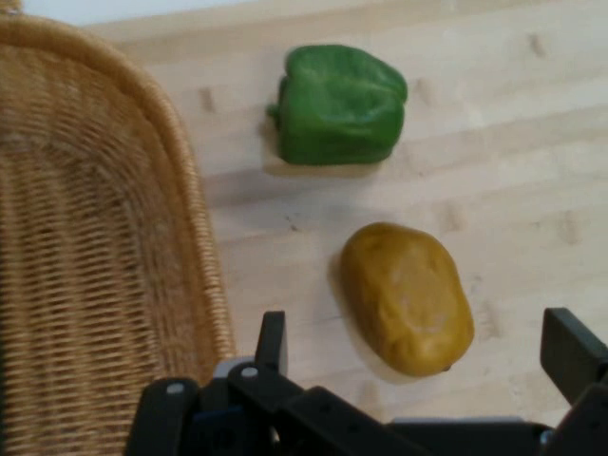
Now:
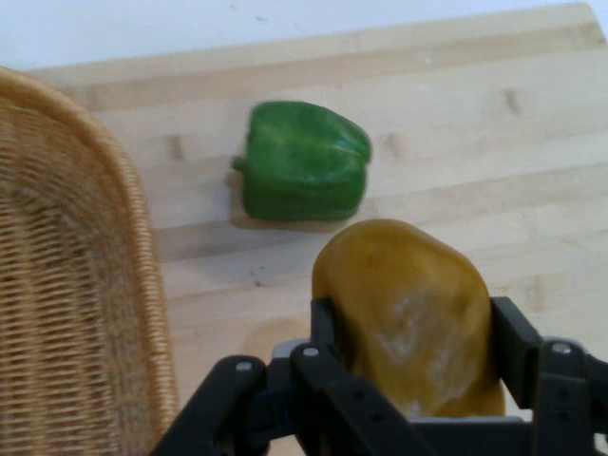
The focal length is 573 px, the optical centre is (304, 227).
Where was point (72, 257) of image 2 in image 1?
[109, 208]
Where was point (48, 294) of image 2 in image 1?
[87, 244]
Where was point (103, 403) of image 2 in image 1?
[147, 347]
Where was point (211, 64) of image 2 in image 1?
[234, 15]
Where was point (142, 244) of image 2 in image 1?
[188, 183]
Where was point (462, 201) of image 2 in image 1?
[492, 144]
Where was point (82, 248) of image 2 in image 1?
[118, 199]
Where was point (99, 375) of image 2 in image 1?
[142, 321]
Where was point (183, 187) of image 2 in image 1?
[214, 138]
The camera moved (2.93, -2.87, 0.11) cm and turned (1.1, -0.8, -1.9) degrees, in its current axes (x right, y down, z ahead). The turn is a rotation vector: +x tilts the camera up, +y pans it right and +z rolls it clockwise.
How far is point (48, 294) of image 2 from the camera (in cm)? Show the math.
Match in image 1: (87, 244)
Lens distortion: small
Corrected for the turn = (87, 244) rotated by (-1.1, 0.8, 1.9) degrees = (95, 248)
Parallax in x = 95 − 48 = 47 px
Pixels from centre = 95 − 304 = -209 px
Depth = (focal length × move right − pixels from centre × move ahead) / parallax = (573 × 2.93 − (-209) × 0.11) / 47 = (1678.89 − (-22.99)) / 47 = 1701.88 / 47 = 36.2 cm
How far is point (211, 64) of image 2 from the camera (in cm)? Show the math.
Match in image 1: (234, 15)
Lens distortion: small
Corrected for the turn = (234, 15) rotated by (-1.1, 0.8, 1.9) degrees = (249, 26)
Parallax in x = 249 − 211 = 38 px
Pixels from centre = 249 − 304 = -55 px
Depth = (focal length × move right − pixels from centre × move ahead) / parallax = (573 × 2.93 − (-55) × 0.11) / 38 = (1678.89 − (-6.05)) / 38 = 1684.94 / 38 = 44.3 cm
